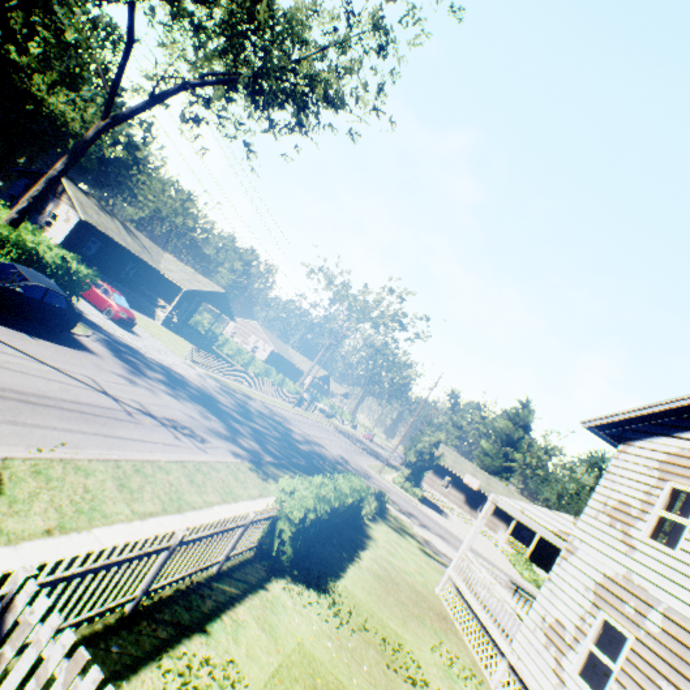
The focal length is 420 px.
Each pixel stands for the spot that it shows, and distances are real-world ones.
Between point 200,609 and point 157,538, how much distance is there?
2.27m

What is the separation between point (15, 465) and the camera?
7.03 meters

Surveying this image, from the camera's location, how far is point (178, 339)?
39.2 meters

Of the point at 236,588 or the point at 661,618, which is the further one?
the point at 661,618

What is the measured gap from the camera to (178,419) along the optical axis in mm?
15908

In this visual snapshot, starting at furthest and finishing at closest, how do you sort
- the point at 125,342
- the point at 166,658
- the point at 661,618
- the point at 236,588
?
the point at 125,342 > the point at 661,618 > the point at 236,588 > the point at 166,658

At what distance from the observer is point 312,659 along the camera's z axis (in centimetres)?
790

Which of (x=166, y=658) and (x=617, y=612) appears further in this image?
(x=617, y=612)

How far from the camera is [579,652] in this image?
10.4 meters

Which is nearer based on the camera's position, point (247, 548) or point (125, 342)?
point (247, 548)

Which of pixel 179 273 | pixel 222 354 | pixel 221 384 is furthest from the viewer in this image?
pixel 222 354

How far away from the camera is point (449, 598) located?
17.6 metres

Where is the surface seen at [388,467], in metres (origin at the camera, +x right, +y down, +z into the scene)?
(5.44, 15.82, 55.85)

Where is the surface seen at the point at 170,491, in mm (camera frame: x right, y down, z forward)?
(-4163, 3429, 9912)

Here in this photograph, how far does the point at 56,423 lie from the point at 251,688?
6985 millimetres

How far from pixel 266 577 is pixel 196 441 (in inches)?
266

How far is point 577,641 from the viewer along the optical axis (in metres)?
10.7

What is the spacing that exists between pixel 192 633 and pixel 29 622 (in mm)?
3483

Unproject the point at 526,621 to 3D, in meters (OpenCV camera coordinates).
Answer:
(5.00, 7.65, 12.36)

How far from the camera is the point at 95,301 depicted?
25920 millimetres

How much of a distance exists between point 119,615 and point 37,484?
275 centimetres

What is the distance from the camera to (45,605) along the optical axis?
3635 mm

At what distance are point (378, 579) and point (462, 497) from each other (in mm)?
42868
